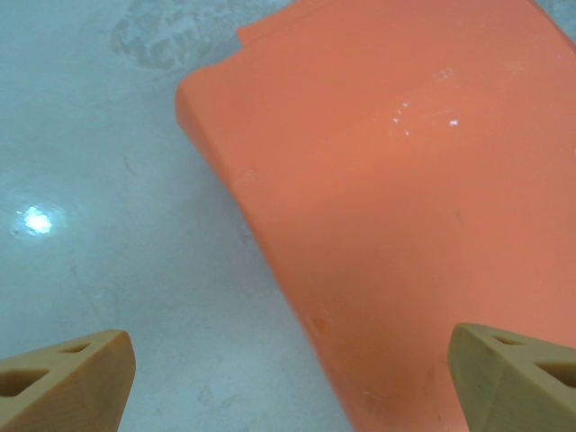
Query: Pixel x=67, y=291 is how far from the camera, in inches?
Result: 8.6 inches.
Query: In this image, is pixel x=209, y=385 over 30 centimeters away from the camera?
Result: No.
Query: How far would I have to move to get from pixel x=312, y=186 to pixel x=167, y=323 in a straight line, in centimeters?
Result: 12.9 centimeters.
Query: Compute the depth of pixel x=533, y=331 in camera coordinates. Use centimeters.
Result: 11.7 centimeters.
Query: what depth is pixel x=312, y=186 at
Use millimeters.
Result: 140 millimeters.
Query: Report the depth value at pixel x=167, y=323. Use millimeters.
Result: 207 millimeters.
